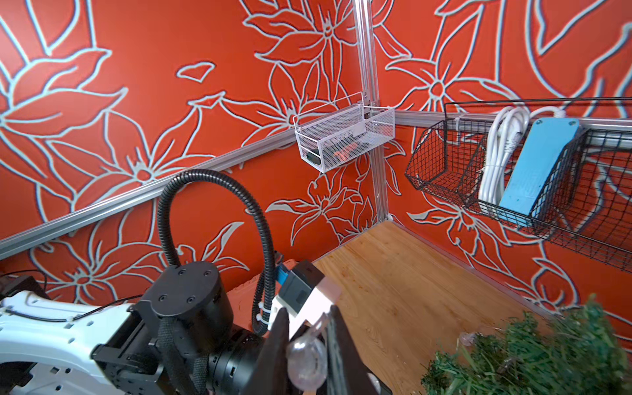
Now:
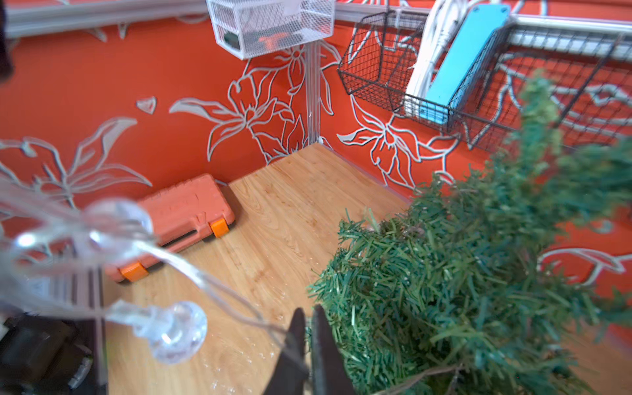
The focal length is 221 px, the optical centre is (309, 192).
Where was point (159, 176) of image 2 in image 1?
[254, 262]
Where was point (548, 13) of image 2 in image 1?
[628, 116]
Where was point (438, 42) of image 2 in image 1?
[504, 149]
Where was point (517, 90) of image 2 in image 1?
[618, 181]
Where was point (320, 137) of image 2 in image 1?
[389, 214]
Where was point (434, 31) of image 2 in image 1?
[499, 141]
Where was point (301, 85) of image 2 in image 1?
[367, 173]
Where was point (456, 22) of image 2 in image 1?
[520, 133]
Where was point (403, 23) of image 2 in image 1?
[464, 127]
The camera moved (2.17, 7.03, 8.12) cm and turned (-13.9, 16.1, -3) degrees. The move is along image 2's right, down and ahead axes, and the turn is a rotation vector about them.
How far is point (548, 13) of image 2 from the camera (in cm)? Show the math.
Same point in image 1: (628, 116)
Lens distortion: small, but non-square pixels can throw off triangulation
Depth by eye ≈ 31.4 cm
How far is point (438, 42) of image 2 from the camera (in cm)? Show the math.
Same point in image 1: (504, 149)
Lens distortion: small, but non-square pixels can throw off triangulation
Depth by eye ≈ 35.1 cm
